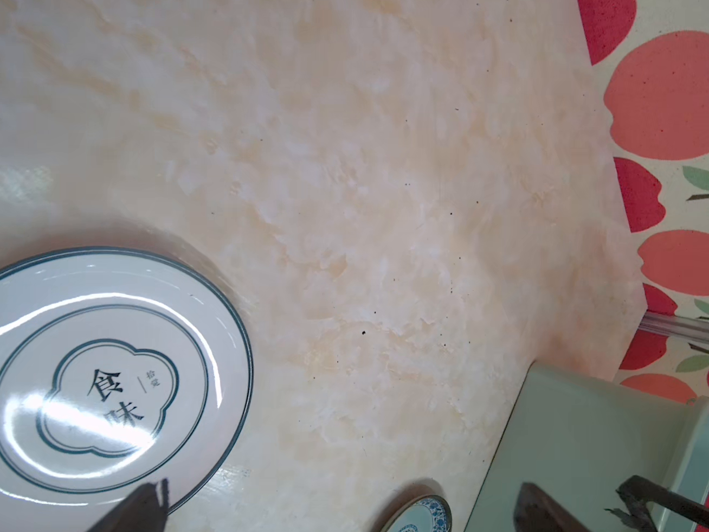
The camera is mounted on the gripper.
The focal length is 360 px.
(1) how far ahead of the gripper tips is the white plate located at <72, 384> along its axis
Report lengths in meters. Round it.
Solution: about 0.11m
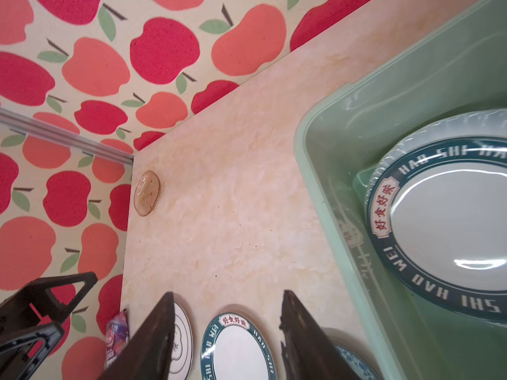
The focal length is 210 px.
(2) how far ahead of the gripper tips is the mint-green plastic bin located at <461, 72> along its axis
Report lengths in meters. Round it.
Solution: about 0.18m
